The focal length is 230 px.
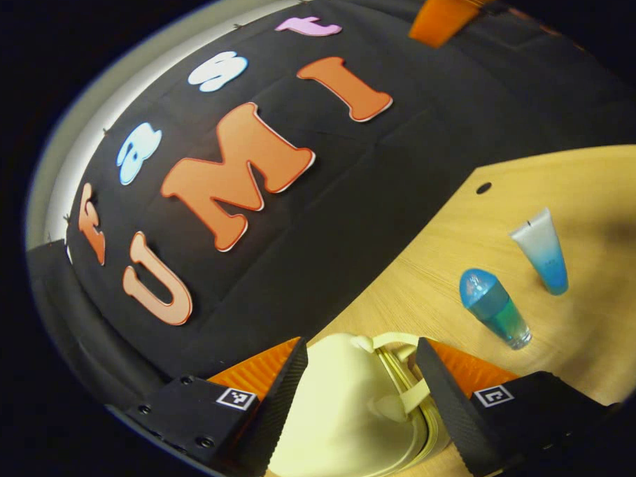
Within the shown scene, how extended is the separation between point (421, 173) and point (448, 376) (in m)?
0.706

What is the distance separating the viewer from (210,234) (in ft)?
1.991

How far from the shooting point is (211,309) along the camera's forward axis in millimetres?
640

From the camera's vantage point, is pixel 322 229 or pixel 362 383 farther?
pixel 322 229

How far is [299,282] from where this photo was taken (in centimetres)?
65.3

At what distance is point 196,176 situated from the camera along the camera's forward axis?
1.876 feet

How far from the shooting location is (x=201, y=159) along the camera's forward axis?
566 millimetres

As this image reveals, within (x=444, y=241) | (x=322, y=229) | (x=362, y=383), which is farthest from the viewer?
(x=322, y=229)

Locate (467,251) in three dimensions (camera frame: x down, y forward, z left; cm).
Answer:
(2.9, 38.8, -30.8)

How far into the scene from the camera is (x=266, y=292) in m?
0.649

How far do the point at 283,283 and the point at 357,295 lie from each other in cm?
23.9

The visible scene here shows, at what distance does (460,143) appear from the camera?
51.0cm

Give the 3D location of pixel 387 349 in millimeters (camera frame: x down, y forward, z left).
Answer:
(192, 289, -98)

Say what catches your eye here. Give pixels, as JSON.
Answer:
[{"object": "white-to-blue squeeze tube", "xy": [542, 250]}, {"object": "dome-capped blue-green bottle", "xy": [495, 308]}, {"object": "pale yellow hard-shell suitcase", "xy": [346, 415]}, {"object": "light wooden table", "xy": [612, 354]}]

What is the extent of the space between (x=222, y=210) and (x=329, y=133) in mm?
399

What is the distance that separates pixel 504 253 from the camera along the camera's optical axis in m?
0.290

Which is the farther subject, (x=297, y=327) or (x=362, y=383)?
(x=297, y=327)

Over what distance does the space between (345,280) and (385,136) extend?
50.8 centimetres
